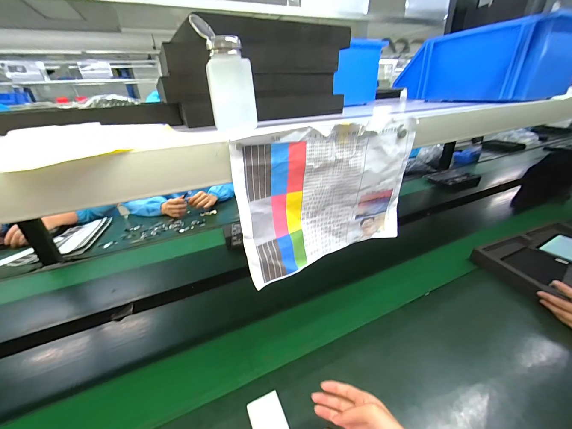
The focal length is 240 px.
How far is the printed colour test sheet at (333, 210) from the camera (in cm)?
36.0
